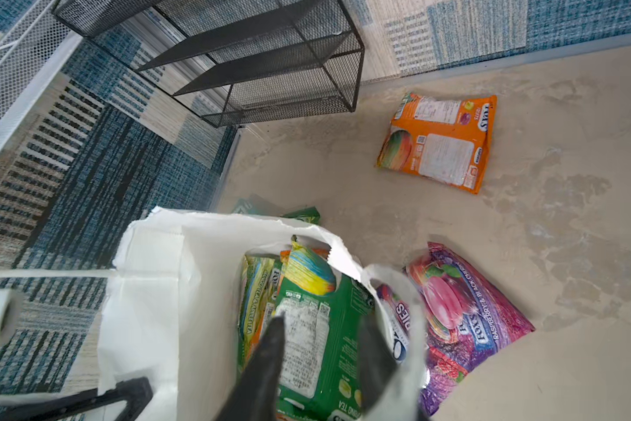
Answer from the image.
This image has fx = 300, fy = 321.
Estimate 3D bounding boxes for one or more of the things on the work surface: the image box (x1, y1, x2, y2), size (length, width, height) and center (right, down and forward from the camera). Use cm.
- orange snack bag: [376, 93, 497, 194]; [14.0, 12.7, 4.0]; [18.1, -10.6, 42.7] cm

